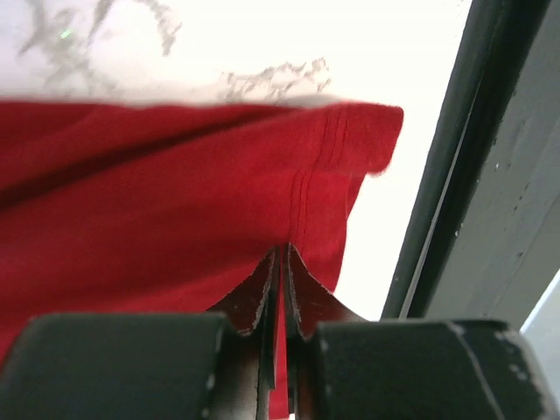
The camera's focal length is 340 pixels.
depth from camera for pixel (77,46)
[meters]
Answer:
Around 0.100 m
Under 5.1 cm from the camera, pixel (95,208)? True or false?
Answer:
False
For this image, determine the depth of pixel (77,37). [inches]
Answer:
Around 3.9 in
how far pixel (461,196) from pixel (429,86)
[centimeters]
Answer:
Around 7.1 cm
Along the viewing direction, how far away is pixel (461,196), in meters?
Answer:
Around 0.186 m
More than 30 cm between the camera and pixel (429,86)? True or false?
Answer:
False
